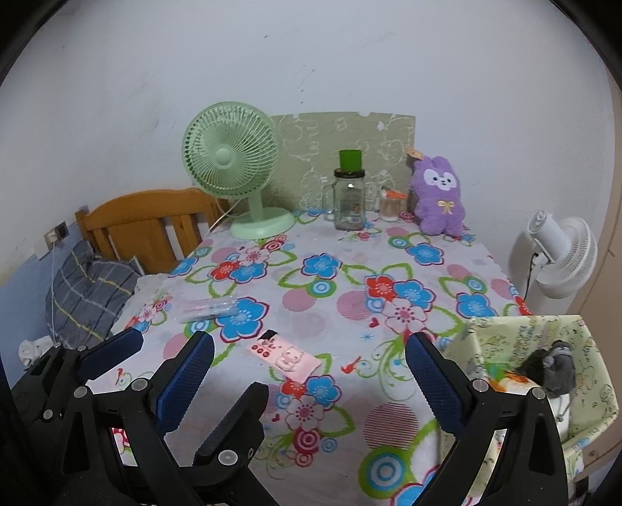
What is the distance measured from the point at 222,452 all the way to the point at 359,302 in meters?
0.314

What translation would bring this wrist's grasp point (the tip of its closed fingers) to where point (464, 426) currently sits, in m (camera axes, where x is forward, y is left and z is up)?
(-0.077, -0.049, -0.015)

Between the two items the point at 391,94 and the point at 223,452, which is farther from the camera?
the point at 391,94

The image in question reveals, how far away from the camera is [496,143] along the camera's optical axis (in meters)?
0.474

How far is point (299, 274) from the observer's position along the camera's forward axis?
1.409 ft

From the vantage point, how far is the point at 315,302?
366mm

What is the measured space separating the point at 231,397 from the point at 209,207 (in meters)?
0.610

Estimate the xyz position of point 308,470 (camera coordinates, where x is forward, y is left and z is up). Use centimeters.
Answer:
(16.4, 0.0, -19.1)

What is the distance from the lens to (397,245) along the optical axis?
49.3 centimetres

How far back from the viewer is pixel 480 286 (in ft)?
1.163

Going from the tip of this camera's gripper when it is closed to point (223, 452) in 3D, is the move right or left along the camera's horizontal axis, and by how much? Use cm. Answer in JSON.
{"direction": "left", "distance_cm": 3.1}

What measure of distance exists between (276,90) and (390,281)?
56.0cm

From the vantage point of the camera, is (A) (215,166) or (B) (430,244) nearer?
(A) (215,166)

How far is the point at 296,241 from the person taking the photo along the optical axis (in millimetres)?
534

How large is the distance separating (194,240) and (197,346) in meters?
0.788

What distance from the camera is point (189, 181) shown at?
68.9 cm

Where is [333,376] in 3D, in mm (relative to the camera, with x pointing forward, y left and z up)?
(255, -28, -127)

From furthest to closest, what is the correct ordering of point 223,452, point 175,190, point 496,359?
1. point 175,190
2. point 496,359
3. point 223,452

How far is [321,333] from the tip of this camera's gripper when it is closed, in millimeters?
191

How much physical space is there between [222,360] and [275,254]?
0.866 ft

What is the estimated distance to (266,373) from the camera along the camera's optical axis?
265mm

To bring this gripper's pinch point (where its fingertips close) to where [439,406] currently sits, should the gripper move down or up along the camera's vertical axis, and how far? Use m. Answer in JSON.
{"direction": "down", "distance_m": 0.018}

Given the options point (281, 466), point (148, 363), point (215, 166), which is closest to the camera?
point (281, 466)

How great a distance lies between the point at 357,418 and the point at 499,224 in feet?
2.524

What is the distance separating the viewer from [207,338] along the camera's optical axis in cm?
10.3

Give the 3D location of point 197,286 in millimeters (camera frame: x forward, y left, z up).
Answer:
(420, 212, -37)

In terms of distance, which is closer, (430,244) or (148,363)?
(148,363)
